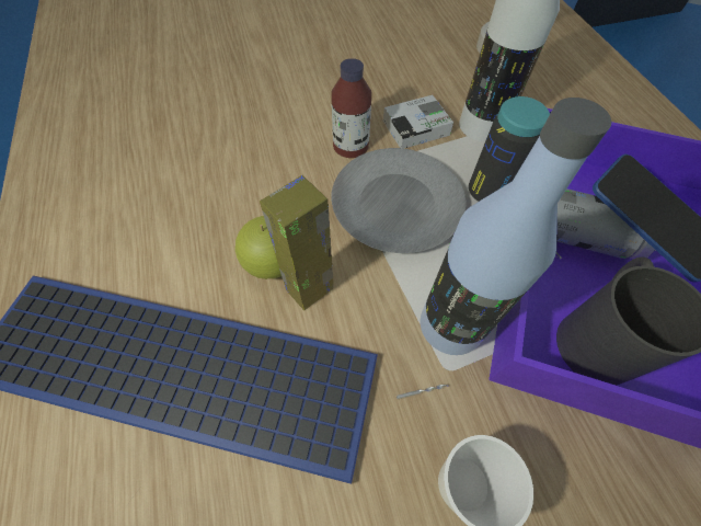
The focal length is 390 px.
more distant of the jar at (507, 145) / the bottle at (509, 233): the jar
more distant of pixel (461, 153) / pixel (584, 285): pixel (461, 153)
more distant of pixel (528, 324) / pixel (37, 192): pixel (37, 192)
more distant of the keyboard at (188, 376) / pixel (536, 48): pixel (536, 48)
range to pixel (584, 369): 42.4 centimeters
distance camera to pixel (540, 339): 45.8 centimeters
